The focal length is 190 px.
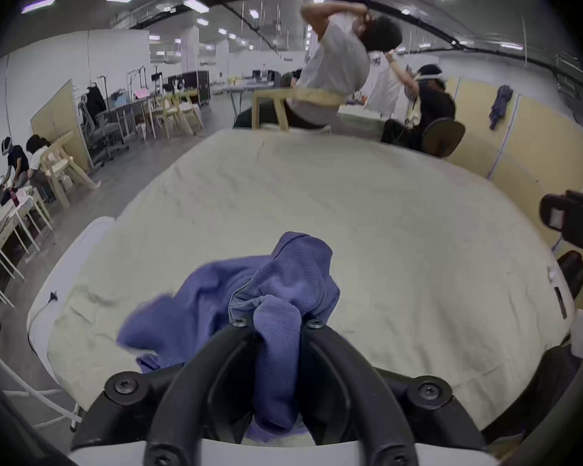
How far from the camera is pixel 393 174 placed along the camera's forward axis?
0.61m

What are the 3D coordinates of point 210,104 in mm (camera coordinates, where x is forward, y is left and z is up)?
(5104, 2638, 4289)

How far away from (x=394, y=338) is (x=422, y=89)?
155.4 cm

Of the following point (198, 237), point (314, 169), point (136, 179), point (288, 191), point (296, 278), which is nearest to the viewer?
point (296, 278)

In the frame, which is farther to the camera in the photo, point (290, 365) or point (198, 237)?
point (198, 237)

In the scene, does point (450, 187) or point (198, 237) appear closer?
point (198, 237)

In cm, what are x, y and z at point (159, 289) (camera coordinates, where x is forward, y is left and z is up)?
(25.3, 20.9, -9.2)

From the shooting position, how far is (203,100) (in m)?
4.86

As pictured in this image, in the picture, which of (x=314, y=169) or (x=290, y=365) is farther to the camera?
(x=314, y=169)

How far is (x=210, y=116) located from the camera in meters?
3.48

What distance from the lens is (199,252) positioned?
0.32m

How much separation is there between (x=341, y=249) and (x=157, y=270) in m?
0.33

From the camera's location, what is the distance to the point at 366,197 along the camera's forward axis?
0.48m

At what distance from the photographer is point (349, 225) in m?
0.40

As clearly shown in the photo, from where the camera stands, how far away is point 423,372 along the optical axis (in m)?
0.19

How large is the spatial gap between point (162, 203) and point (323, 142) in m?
0.67

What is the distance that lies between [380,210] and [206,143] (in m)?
0.71

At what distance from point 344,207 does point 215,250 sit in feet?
0.97

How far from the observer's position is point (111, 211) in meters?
1.09

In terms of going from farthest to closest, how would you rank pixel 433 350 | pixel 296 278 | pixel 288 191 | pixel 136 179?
pixel 136 179, pixel 288 191, pixel 433 350, pixel 296 278

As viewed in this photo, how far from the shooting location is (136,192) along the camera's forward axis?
1279 mm

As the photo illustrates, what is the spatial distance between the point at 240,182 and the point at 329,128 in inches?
41.74

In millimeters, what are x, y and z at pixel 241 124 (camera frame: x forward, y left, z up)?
(1151, 333, 737)
